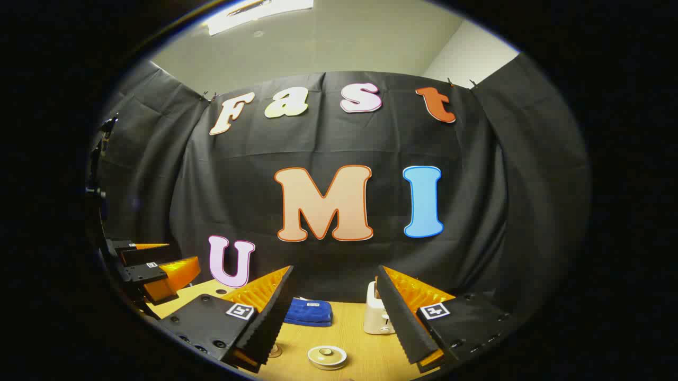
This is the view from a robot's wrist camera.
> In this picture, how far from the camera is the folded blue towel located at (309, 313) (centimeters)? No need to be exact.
~48 centimeters
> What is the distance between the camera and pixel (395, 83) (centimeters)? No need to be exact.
~75 centimeters
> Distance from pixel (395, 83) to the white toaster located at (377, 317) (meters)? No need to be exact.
~1.22 meters
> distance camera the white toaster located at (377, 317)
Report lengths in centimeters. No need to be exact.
~34 centimeters
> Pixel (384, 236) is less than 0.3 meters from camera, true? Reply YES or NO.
NO
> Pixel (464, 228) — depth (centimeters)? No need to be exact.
~55 centimeters
